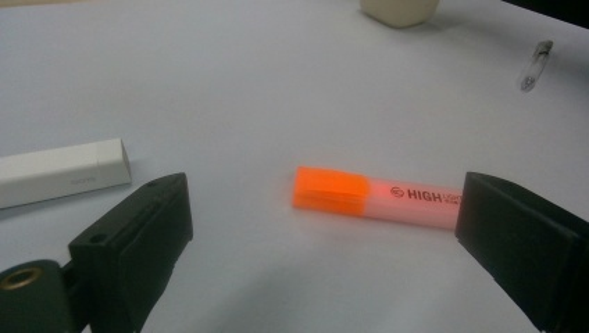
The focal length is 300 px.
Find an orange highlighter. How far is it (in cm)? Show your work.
Location: (334, 190)
Edge pixels: (374, 217), (379, 180)
Span in pixels = sqrt((379 - 374)^2 + (217 - 180)^2) = 37 px
Real span ≈ 2.1 cm
Distance = focal length * real span / span in pixels = 300 * 2.1 / 37 = 17.0 cm
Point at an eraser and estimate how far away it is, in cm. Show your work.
Location: (57, 172)
Edge pixels: (58, 148), (66, 195)
Span in pixels = sqrt((66 - 58)^2 + (195 - 148)^2) = 48 px
Real span ≈ 2.4 cm
Distance = focal length * real span / span in pixels = 300 * 2.4 / 48 = 15.0 cm
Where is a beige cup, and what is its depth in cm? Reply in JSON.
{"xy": [397, 15], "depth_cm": 36.0}
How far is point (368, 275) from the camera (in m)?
0.149
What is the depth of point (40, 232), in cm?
14.6
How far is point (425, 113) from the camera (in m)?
0.252
